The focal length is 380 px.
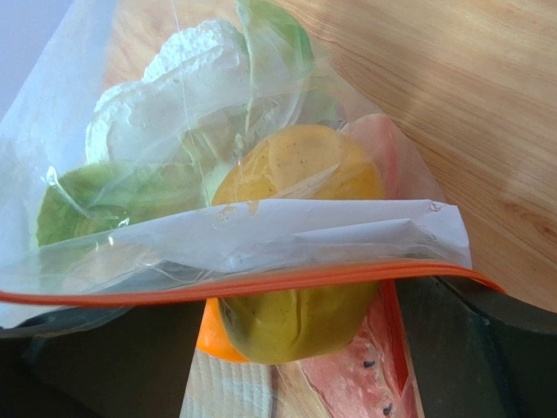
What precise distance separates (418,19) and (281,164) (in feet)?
0.380

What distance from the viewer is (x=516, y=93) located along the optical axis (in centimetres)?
15.3

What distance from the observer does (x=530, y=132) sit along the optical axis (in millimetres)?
150

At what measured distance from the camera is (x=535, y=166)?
149 mm

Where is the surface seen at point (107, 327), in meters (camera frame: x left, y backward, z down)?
(0.034, -0.077, 0.024)

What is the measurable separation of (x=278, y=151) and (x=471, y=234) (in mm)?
100

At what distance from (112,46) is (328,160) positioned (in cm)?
41.6

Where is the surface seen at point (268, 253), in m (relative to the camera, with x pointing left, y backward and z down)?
(0.003, -0.108, 0.013)

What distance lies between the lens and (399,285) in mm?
138

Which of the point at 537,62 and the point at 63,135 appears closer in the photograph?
the point at 537,62

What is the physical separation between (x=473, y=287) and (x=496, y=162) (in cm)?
8.9

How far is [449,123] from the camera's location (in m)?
0.174

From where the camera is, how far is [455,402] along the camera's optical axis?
0.288 ft

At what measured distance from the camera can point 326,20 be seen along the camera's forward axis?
225 mm

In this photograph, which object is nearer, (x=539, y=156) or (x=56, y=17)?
(x=539, y=156)

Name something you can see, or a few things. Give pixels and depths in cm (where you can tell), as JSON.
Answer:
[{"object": "white cauliflower", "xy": [163, 96]}, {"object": "strip", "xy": [198, 288]}, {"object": "yellow fruit", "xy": [299, 322], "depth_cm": 11.8}, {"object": "watermelon slice", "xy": [355, 374]}]

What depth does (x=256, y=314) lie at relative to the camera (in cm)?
12.0

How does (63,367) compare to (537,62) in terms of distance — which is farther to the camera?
(537,62)
